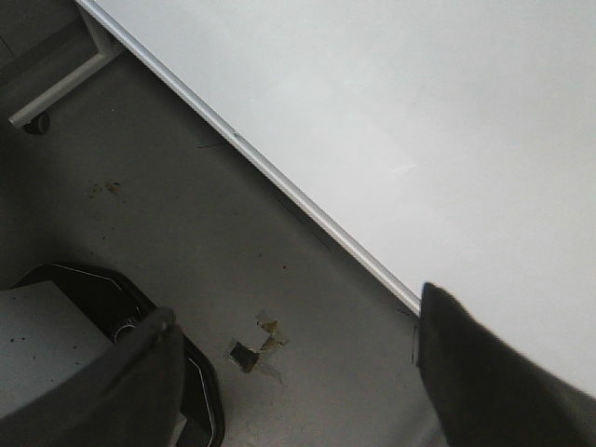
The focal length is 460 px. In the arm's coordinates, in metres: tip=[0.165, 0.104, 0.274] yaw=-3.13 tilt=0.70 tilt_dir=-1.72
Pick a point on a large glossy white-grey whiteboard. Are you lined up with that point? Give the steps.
Large glossy white-grey whiteboard: at (426, 128)
Where the gripper would land if lowered straight down: (251, 371)
Gap right in the picture ≈ 0.131 m
Gap up in the picture ≈ 0.180 m
Picture right, in the arm's axes = (cos(yaw), sin(yaw)) = (cos(-3.13), sin(-3.13)) = (-1.000, -0.012)
Picture up, in the arm's axes = (-sin(yaw), cos(yaw)) = (0.012, -1.000)
Move = gap right × picture right + gap up × picture up = 0.131 × (-1.000, -0.012) + 0.180 × (0.012, -1.000) = (-0.129, -0.182) m
Goal = tip + move = (0.165, 0.104) + (-0.129, -0.182) = (0.036, -0.078) m
Distance to move = √((-0.129)² + (-0.182)²) = 0.223 m
Lined up (within 0.02 m)? 0.223 ≥ 0.02, so no
